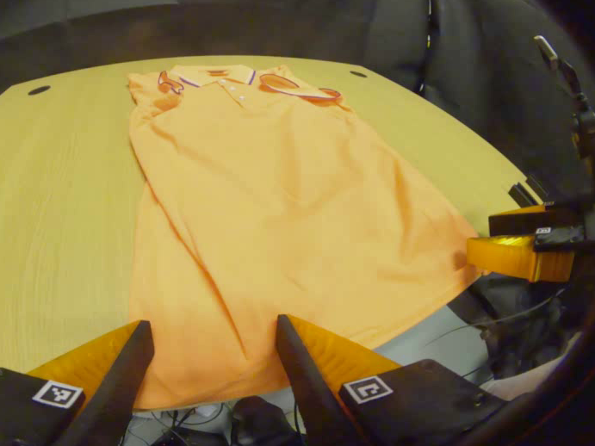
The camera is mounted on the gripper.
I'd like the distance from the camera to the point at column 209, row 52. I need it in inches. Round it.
The distance between the lens and the point at column 209, row 52 is 25 in.
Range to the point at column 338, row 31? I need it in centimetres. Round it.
The point at column 338, row 31 lies at roughly 74 cm from the camera.
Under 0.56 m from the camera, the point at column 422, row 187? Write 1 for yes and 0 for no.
1
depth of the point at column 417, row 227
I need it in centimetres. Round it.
The distance between the lens and the point at column 417, row 227 is 28 cm.
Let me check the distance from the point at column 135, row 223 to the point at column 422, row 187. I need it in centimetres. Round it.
The estimated distance from the point at column 422, row 187 to the point at column 135, row 223 is 33 cm.
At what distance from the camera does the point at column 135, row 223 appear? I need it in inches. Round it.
The z-distance from the camera to the point at column 135, row 223 is 9 in.
